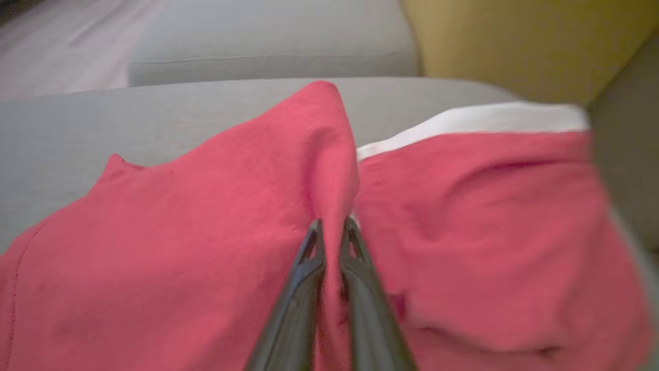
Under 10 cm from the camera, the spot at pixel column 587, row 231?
No.

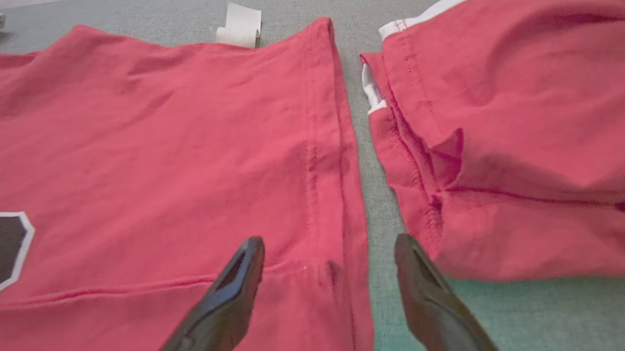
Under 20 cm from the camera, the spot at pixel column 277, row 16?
No.

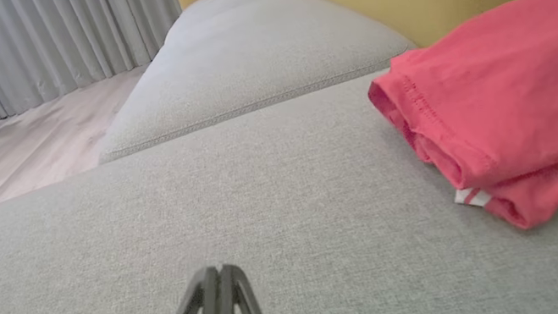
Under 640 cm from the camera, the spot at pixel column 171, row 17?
Yes.

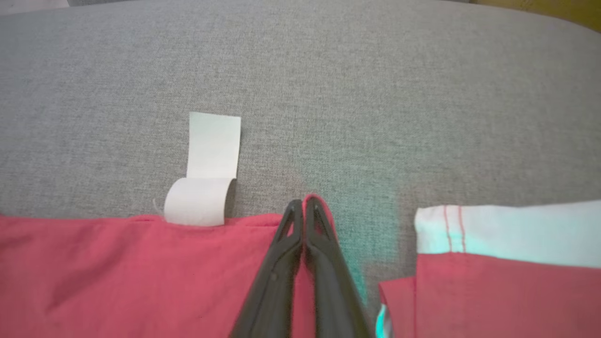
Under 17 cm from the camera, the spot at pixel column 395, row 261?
Yes.

